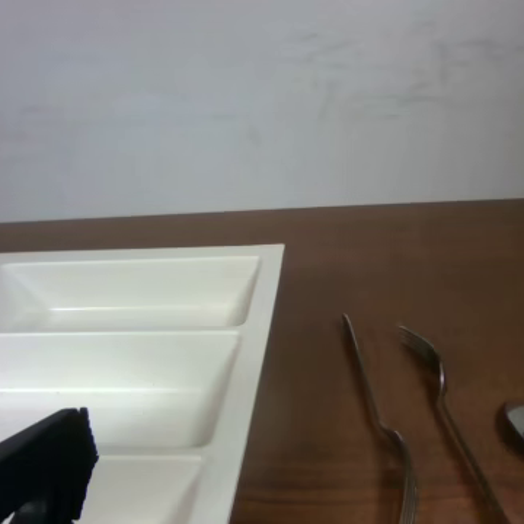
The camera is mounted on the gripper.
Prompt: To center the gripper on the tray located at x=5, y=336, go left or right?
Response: Left.

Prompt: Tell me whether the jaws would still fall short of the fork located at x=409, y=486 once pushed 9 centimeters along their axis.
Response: Yes.

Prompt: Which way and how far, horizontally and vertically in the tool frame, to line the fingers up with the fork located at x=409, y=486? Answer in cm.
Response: Right 5.4 centimeters / down 15.6 centimeters.

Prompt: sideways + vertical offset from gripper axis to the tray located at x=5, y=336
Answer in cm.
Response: Left 22.5 centimeters / down 12.0 centimeters.

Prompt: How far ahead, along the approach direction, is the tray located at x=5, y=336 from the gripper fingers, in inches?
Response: Roughly 8.4 inches.

